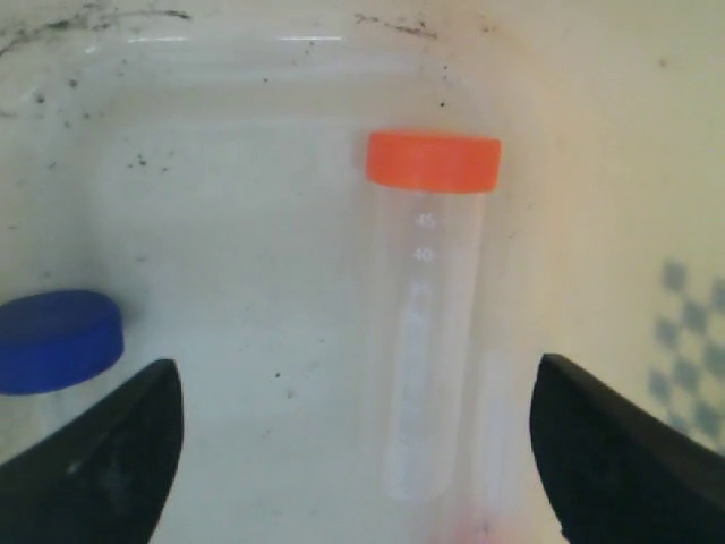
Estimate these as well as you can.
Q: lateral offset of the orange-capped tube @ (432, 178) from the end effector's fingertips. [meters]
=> It's 0.020 m right.
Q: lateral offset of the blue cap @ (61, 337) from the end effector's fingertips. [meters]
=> It's 0.071 m left.
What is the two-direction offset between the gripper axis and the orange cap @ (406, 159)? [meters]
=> Move 0.013 m right and 0.043 m up.
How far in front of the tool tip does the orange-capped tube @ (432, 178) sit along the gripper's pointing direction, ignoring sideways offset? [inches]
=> Roughly 1.7 in.
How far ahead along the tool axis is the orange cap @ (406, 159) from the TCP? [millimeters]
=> Around 43 mm to go.
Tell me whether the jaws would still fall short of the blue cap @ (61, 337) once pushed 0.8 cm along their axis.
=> yes
